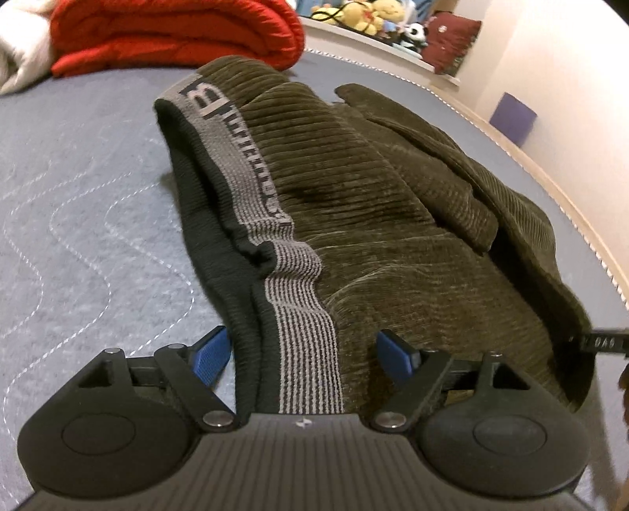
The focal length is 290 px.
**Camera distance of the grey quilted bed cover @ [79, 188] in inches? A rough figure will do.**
8

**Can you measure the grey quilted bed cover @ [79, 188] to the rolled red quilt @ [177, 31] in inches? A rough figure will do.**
18

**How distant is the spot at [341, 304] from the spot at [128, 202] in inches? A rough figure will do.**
8

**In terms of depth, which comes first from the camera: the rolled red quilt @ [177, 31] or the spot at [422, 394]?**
spot at [422, 394]

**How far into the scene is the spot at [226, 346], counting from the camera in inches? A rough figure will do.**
6

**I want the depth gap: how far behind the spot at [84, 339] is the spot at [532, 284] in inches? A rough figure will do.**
5

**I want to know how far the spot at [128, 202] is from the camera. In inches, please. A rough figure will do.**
9

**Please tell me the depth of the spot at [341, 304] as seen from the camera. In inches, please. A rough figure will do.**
7

